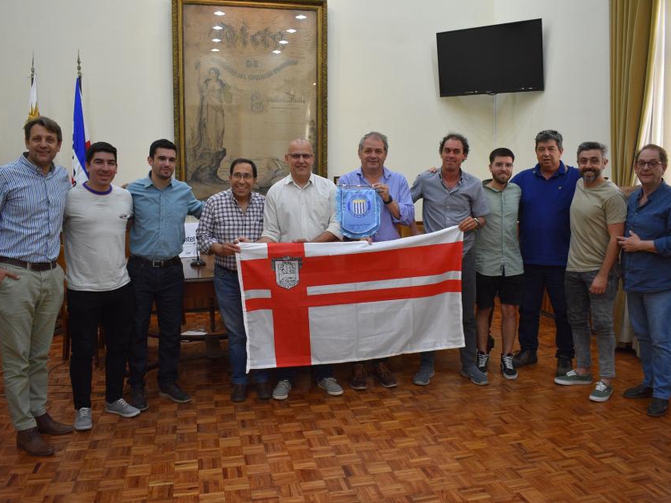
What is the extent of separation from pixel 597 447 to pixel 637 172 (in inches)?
56.9

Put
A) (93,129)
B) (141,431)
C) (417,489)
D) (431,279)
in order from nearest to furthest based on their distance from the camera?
(417,489), (141,431), (431,279), (93,129)

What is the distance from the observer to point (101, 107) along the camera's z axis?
216 inches

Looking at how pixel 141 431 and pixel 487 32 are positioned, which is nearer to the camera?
pixel 141 431

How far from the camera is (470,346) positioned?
367cm

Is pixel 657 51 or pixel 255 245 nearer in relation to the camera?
pixel 255 245

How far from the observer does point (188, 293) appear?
3697mm

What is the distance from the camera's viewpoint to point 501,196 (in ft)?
11.8

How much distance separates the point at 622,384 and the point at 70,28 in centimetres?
537

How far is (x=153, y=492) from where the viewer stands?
91.2 inches

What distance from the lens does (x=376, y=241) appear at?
3.43 m

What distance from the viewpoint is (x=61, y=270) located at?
2.79 m

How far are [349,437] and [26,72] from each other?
4.55 m

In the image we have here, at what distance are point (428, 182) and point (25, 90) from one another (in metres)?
3.96

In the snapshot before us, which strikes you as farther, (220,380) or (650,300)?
(220,380)

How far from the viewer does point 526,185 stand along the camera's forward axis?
146 inches

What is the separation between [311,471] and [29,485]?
3.76 ft

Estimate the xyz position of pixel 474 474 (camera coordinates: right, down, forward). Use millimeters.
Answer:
(588, 942, 2466)

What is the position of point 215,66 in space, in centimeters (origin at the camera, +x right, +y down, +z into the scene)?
(-115, -177, 558)

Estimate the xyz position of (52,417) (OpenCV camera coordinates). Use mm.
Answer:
(-1493, 878, 3079)

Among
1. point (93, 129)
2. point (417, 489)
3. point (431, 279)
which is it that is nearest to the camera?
point (417, 489)

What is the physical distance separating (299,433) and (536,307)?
1.87 m

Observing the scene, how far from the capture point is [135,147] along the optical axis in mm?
5586
